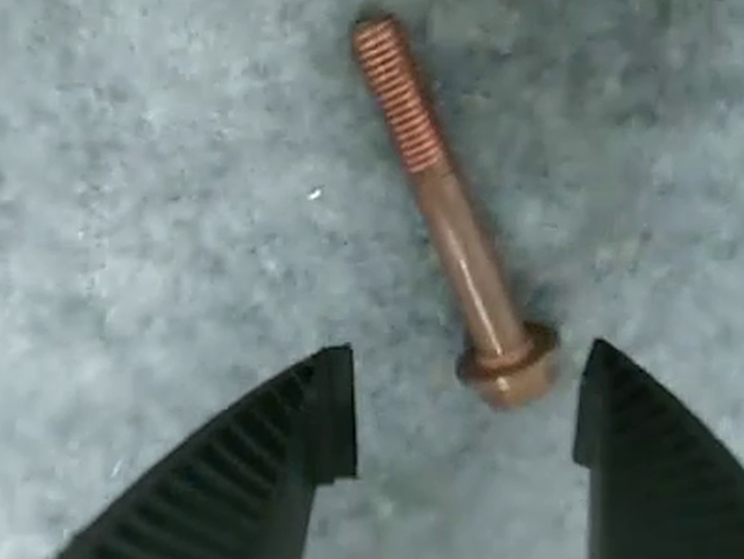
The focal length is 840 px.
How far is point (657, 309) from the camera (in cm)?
17.0
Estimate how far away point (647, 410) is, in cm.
11.2
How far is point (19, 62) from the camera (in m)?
0.149
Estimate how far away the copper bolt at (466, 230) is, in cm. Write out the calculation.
Physical size ≈ 7.3 cm
Endpoints: (399, 23), (522, 402)
Size in the image = √((522 − 399)² + (402 − 23)²) = 398 px
Depth = focal length × physical size ÷ size in the image = 840 × 7.3 ÷ 398 = 15.4 cm
